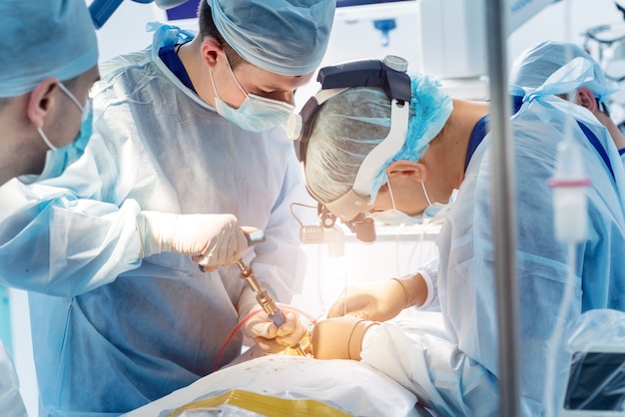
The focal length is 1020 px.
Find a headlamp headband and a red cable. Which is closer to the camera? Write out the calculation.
Headlamp headband: pixel (385, 148), depth ≈ 150.1 cm
Red cable: pixel (249, 317), depth ≈ 174.0 cm
Comparison: 150.1 < 174.0
Closer to the camera: headlamp headband
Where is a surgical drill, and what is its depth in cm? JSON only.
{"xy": [260, 289], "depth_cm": 166.6}
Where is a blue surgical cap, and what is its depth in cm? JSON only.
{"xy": [365, 132], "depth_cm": 149.9}
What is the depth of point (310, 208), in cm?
191.2
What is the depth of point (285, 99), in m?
1.692
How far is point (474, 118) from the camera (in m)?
1.529
